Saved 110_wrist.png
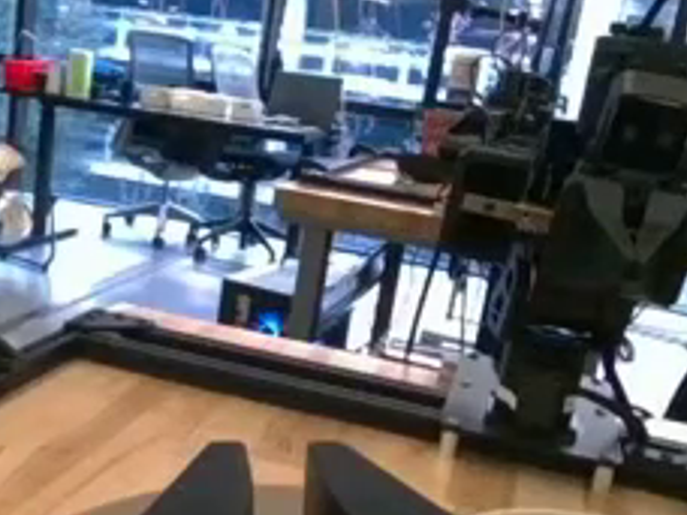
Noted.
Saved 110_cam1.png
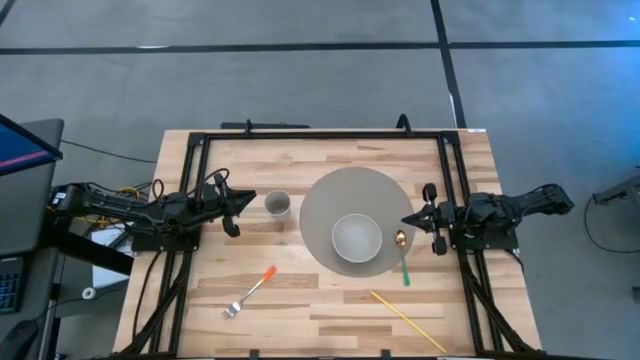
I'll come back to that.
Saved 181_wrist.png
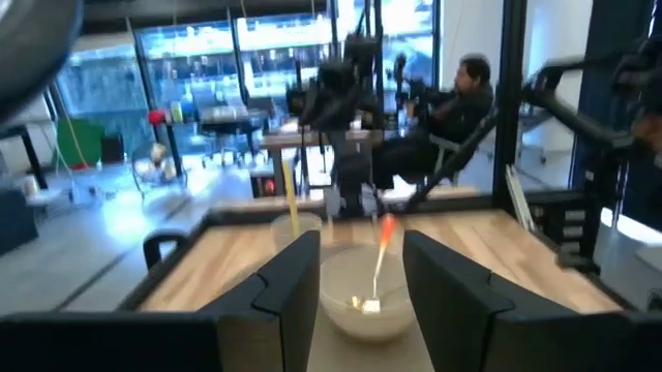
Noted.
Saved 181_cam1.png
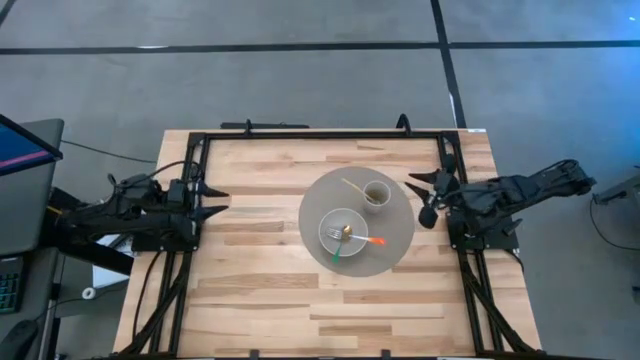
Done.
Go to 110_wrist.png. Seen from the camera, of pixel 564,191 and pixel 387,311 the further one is pixel 387,311.
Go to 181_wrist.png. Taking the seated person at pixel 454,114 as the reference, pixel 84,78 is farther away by 217.5 centimeters.
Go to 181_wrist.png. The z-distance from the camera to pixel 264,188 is 284.6 centimeters.
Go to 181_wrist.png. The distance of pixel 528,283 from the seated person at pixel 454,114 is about 188.3 centimeters.
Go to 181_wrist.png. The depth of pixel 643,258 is 210.1 centimeters.
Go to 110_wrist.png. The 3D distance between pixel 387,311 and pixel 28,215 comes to 221.3 centimeters.
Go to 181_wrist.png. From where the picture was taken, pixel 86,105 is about 449.3 centimeters away.
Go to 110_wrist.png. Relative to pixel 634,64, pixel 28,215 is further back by 410.3 centimeters.
